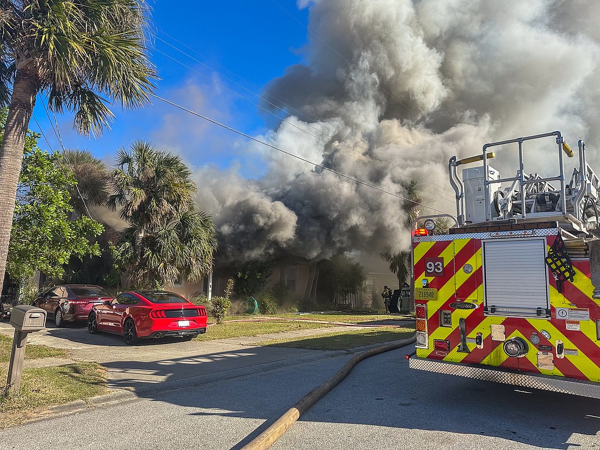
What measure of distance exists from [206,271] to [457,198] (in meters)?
10.0

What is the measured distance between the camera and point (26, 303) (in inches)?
589

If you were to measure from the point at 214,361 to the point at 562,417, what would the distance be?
4898mm

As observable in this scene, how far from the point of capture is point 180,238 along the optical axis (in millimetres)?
13758

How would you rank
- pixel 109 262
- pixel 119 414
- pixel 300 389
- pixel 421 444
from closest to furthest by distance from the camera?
pixel 421 444
pixel 119 414
pixel 300 389
pixel 109 262

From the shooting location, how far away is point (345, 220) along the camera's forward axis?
20609 mm

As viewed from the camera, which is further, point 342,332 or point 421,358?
point 342,332

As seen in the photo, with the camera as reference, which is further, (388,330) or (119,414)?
(388,330)

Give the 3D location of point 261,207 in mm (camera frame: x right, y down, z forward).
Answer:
(-1672, -771, 19266)

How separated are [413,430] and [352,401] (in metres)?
1.10

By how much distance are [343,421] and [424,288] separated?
1665 millimetres

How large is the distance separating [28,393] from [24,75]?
522 cm

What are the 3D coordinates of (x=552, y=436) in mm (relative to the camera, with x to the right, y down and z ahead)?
(2151, 1800, 3832)

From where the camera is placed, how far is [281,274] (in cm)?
2158

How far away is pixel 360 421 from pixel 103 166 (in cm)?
1716

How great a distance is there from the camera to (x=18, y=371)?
461 cm

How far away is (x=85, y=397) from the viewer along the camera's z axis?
15.8ft

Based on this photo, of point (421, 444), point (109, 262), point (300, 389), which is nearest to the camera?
point (421, 444)

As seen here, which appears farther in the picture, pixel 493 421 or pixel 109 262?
pixel 109 262

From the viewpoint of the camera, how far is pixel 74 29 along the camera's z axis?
6941mm

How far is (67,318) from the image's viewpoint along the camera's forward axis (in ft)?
38.0

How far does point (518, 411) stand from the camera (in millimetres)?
4609

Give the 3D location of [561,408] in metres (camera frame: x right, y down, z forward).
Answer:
(2.72, 1.91, 4.68)
